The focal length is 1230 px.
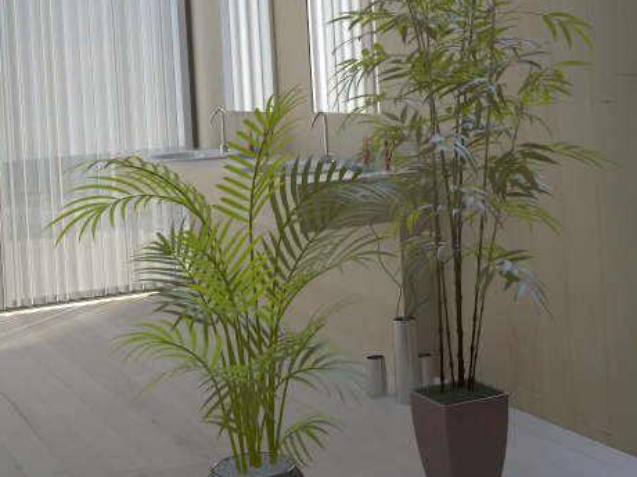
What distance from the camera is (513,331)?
4.18m

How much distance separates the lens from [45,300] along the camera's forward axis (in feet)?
21.4

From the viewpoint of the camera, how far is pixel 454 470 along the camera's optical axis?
133 inches

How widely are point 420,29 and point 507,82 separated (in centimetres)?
93

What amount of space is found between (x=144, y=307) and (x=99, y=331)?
528 mm

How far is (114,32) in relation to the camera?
6.52 m

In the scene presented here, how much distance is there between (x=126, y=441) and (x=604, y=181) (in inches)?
69.4

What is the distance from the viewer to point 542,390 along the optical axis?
406 centimetres

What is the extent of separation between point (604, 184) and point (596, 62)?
36cm

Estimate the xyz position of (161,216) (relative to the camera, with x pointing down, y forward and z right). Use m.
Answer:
(-0.13, 6.74, -0.85)

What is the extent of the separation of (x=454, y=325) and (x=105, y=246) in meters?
2.72

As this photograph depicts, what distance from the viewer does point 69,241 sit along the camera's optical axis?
6.58 metres

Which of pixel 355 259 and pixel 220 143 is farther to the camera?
pixel 220 143

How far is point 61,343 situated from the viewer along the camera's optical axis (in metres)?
5.70

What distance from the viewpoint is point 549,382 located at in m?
4.02

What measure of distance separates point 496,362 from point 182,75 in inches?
121

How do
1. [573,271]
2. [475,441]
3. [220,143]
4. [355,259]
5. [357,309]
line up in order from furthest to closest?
[220,143], [357,309], [573,271], [475,441], [355,259]

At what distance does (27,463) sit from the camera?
13.1 feet

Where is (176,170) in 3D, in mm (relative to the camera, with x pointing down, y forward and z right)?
(-309, 5588, -642)

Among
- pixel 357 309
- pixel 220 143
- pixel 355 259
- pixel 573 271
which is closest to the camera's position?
pixel 355 259

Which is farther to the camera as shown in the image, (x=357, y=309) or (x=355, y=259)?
(x=357, y=309)

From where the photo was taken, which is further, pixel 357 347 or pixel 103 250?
pixel 103 250

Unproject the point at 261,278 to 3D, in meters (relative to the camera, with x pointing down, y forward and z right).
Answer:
(0.09, 3.01, -0.14)
